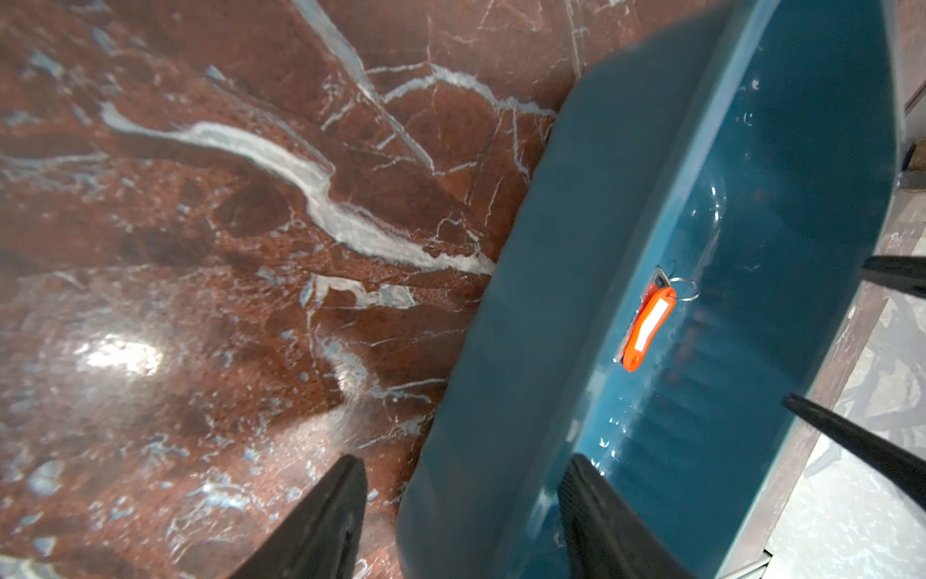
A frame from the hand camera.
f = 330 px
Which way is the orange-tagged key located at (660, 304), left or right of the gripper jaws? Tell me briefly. I'm going with right.
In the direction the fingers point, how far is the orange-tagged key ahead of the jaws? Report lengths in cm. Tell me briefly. Around 9 centimeters forward.
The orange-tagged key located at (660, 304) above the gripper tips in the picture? Yes.
